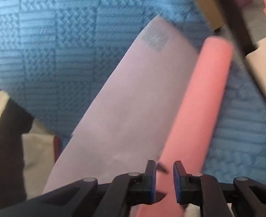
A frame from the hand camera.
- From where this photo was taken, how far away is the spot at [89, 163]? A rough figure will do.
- 7 inches
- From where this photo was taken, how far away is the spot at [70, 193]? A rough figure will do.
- 3 inches
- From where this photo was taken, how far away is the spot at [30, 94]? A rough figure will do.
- 12 inches
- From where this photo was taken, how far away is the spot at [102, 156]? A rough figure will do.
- 7 inches
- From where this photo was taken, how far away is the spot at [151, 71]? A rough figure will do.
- 9 inches
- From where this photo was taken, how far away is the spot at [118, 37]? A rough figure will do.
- 10 inches
